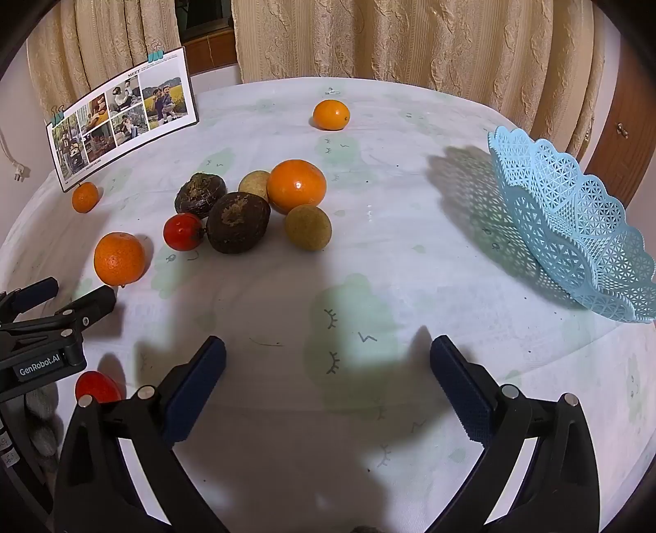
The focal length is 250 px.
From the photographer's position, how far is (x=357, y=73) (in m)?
0.536

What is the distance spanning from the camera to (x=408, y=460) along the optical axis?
8.0 cm

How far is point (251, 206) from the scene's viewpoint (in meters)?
0.143

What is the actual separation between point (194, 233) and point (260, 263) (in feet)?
0.160

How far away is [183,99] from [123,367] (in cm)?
37.8

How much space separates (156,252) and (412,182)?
20.6 cm

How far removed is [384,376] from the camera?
0.104 meters

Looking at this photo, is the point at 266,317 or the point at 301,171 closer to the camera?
the point at 266,317

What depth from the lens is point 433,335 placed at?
11.4 cm

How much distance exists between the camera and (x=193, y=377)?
0.242ft

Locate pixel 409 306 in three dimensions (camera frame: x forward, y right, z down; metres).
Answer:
(0.125, 0.044, 0.019)

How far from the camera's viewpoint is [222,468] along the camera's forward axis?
0.255 ft

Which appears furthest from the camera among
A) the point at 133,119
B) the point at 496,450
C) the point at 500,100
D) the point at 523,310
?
the point at 500,100

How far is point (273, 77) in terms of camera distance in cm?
52.3

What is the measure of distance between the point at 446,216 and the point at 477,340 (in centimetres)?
9.4

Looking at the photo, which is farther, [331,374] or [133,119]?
[133,119]

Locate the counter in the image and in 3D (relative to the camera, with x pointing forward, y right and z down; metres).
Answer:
(410,266), at (0.139, 0.049, -0.001)

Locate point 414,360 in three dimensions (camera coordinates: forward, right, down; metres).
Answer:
(0.108, 0.042, 0.043)
